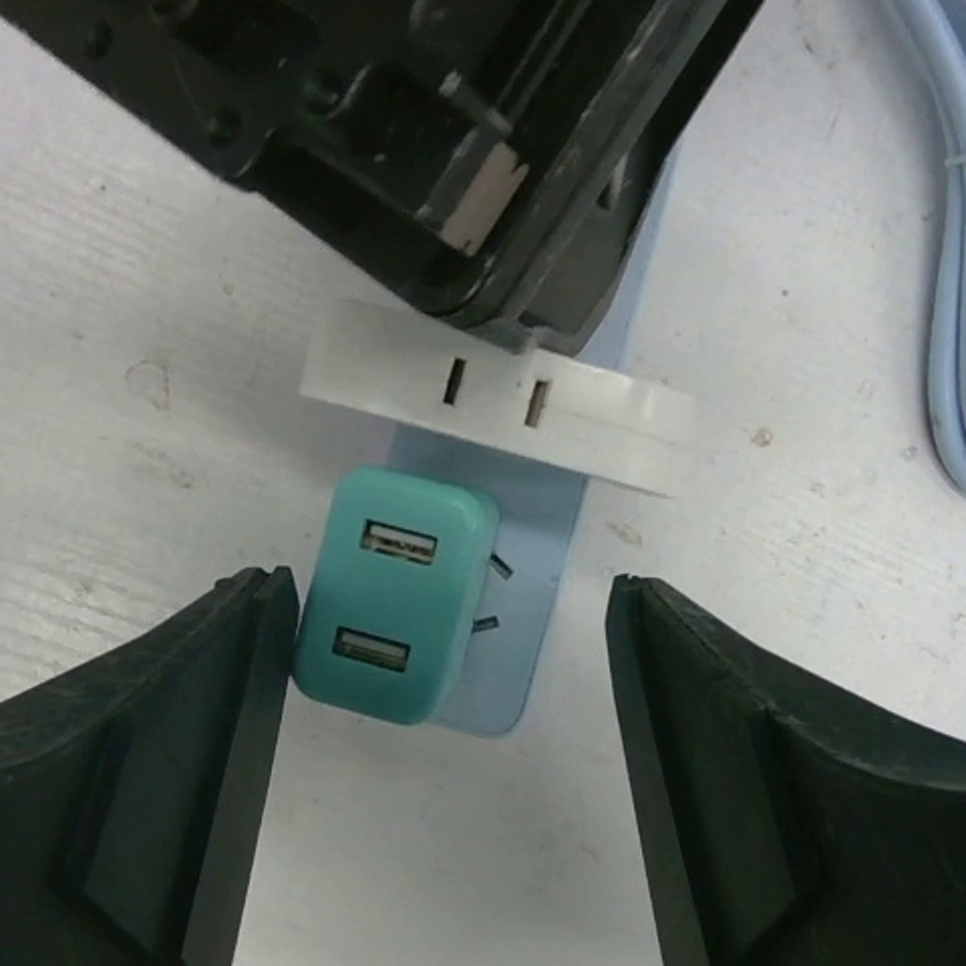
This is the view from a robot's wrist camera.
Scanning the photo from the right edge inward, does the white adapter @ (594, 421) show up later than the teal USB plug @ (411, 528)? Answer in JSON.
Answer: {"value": "no"}
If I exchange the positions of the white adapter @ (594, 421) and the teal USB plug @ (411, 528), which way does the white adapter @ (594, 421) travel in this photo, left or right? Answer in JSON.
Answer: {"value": "left"}
